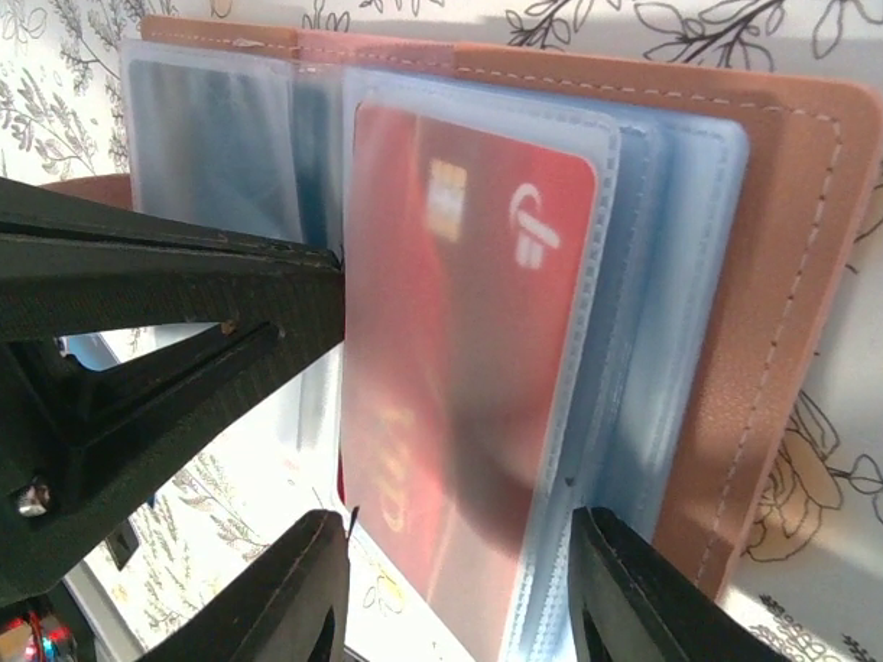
Carrying the tan card holder at (814,123) to the red credit card means a horizontal move to the left in the frame.
The vertical direction in the image that takes the gripper away from the tan card holder at (814,123) is down.
